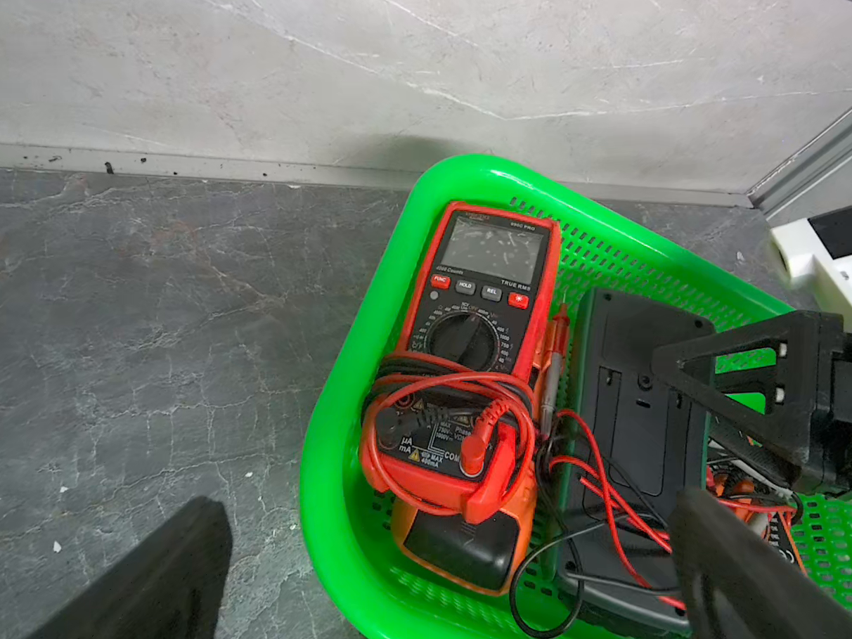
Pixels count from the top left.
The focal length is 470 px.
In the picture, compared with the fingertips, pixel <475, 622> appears lower.
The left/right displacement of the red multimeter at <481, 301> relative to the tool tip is 1.8 centimeters to the right.
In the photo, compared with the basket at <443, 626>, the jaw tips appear higher.
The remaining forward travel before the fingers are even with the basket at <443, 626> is 4.3 centimeters.
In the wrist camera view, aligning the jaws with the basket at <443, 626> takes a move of 0.3 centimeters to the left and 11.8 centimeters down.
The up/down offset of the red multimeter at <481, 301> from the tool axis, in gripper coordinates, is 5.2 centimeters down.
